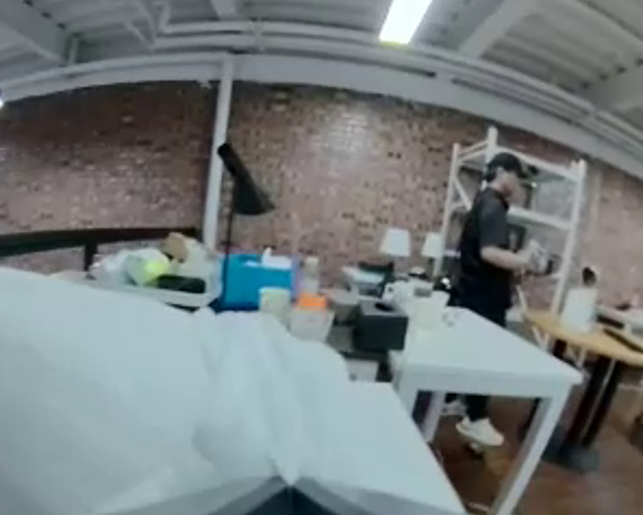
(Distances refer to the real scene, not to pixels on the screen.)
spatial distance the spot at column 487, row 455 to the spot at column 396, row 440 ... 1.56 metres
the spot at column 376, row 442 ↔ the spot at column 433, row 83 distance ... 3.32 metres
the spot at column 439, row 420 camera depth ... 1.81 metres
